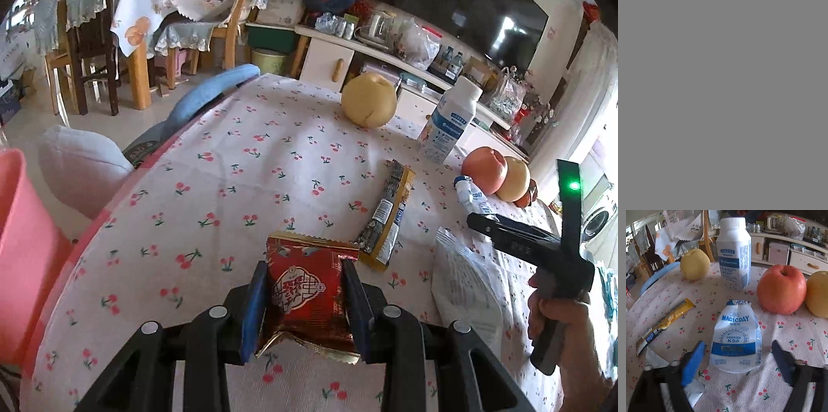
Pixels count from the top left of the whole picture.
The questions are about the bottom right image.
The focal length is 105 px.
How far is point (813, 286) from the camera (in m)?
0.127
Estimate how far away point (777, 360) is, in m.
0.096
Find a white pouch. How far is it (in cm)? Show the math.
Pixel: (736, 338)
Endpoints: (713, 334), (761, 338)
Span in the image = √((761 - 713)² + (338 - 334)²) = 48 px
Actual span ≈ 5.6 cm
Depth = focal length · actual span / span in the image = 105 · 5.6 / 48 = 12.2 cm
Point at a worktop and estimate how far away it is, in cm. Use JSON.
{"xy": [823, 346], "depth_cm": 11.2}
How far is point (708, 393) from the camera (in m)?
0.091
